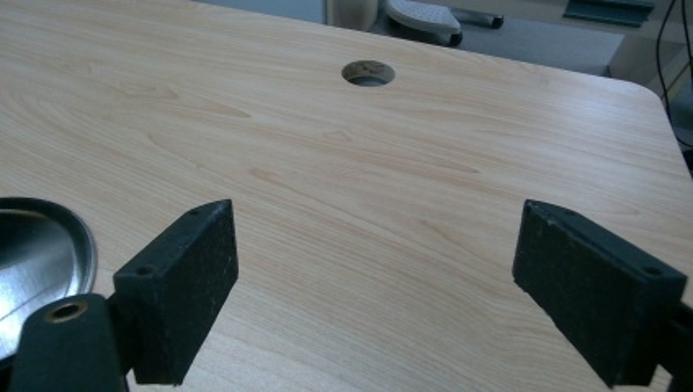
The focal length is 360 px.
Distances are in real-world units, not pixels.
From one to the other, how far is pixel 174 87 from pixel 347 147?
0.557ft

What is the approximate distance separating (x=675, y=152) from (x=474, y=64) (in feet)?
0.570

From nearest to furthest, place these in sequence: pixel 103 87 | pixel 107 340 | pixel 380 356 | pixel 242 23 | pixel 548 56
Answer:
pixel 107 340 → pixel 380 356 → pixel 103 87 → pixel 242 23 → pixel 548 56

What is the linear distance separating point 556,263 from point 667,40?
139.0cm

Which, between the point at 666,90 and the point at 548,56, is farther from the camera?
the point at 548,56

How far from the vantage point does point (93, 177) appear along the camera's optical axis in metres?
0.230

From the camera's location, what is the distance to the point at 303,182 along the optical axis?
23.1 centimetres

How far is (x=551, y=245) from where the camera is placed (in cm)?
8.5

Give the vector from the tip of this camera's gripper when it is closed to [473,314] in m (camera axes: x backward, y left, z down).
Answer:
(-0.059, -0.053, 0.051)

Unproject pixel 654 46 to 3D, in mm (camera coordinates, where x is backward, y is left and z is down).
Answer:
(-1209, -1056, -511)

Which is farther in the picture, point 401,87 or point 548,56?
point 548,56

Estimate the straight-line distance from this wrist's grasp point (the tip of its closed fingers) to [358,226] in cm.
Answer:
9.6

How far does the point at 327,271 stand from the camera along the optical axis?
18.6cm

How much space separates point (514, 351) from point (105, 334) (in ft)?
0.535

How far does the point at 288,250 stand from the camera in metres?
0.195

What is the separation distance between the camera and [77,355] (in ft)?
0.163

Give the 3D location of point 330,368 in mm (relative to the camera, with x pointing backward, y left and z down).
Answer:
(-154, 6, 75)

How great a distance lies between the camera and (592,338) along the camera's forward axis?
0.245ft

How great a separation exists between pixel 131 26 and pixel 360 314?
411 mm

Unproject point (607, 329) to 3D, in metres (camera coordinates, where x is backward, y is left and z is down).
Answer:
(-0.071, -0.052, 0.027)

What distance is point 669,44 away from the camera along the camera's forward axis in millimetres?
1127

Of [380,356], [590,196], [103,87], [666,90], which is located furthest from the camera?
[666,90]

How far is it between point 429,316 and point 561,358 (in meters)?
0.060

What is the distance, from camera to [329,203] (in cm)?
21.9

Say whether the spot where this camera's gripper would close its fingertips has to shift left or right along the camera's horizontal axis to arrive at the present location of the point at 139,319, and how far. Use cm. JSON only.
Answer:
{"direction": "left", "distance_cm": 4.6}

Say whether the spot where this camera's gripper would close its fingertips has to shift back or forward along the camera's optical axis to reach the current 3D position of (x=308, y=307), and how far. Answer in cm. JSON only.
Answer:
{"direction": "forward", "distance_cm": 6.0}
